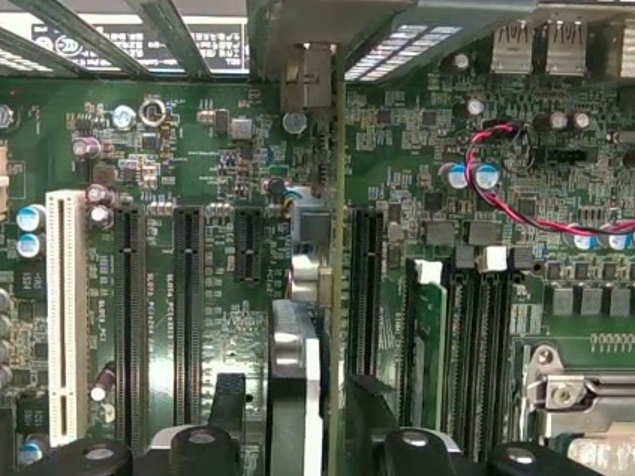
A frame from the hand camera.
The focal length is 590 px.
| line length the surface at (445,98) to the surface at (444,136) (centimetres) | 1.3 |
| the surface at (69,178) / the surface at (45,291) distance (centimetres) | 4.0 |
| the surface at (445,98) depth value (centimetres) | 20.6 |
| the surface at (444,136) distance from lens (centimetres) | 20.8 |
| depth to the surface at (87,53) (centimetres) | 15.5 |
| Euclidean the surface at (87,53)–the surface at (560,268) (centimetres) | 17.4 |
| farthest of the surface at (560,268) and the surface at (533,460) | surface at (560,268) |
